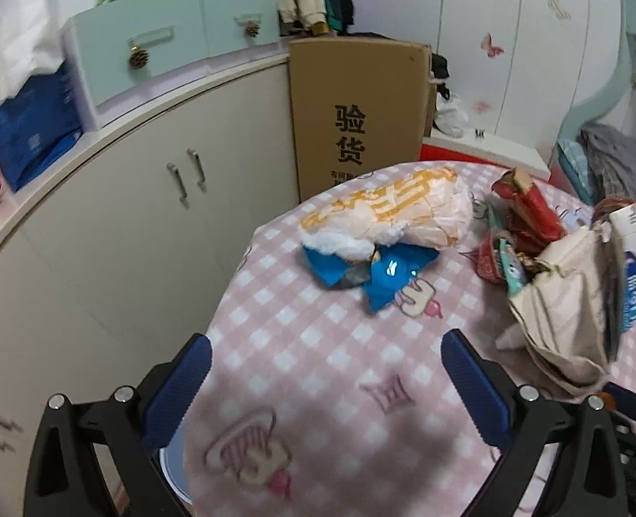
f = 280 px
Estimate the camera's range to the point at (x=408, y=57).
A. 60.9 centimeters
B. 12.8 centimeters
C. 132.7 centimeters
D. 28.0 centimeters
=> A.
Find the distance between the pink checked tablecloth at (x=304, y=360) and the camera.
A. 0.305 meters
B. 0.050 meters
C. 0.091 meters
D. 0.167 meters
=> D.
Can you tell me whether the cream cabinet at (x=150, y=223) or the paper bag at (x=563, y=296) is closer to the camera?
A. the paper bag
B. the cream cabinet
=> A.
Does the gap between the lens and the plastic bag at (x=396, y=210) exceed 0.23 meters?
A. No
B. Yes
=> A.
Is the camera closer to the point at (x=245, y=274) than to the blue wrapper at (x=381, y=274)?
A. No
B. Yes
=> A.
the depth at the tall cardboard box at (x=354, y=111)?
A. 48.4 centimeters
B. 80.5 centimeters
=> B.
